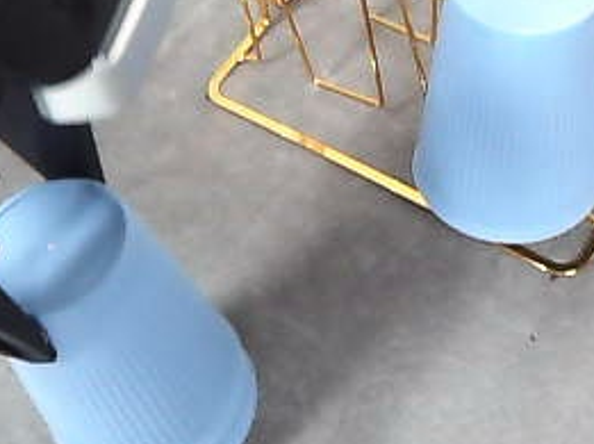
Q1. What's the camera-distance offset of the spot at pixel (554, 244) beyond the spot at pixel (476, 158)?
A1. Around 8.3 cm

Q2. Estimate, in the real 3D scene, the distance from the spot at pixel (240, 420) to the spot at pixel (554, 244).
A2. Around 16.4 cm

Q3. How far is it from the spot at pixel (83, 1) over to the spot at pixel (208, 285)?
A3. Around 28.3 cm

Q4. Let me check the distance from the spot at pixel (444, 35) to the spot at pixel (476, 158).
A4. Around 4.9 cm

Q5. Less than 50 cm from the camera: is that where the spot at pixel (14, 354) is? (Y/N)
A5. Y

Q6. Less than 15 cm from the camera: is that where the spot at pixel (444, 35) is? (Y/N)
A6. N

